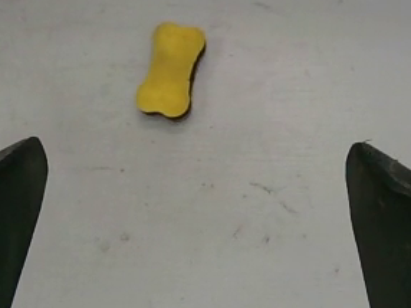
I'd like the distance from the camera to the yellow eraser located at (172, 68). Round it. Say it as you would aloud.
Forty-two centimetres
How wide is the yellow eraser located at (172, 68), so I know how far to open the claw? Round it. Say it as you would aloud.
Three centimetres
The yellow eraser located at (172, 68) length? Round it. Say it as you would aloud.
Seven centimetres
